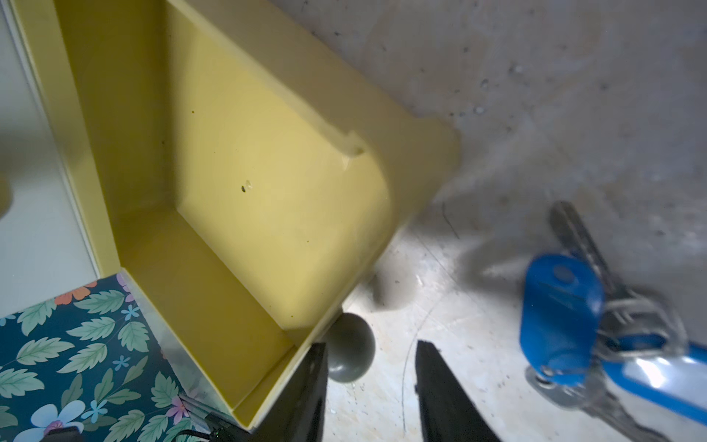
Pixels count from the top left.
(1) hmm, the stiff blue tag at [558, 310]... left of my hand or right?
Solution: right
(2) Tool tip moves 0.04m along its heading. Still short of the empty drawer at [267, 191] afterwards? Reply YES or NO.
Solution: YES
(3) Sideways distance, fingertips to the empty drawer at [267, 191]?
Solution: left: 5.8cm
